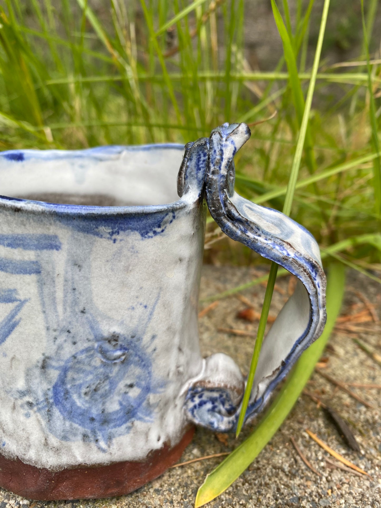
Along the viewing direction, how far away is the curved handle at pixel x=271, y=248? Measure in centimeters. The curved handle at pixel x=271, y=248 sits about 19.9 centimeters away.
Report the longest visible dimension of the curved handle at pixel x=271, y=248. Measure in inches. It's 3.4 inches long.
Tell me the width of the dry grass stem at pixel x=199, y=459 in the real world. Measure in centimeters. Maybe 0.1 centimeters.
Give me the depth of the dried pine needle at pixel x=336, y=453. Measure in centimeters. It's 25.3 centimeters away.
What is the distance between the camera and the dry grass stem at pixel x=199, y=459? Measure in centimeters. Roughly 24.6 centimeters.
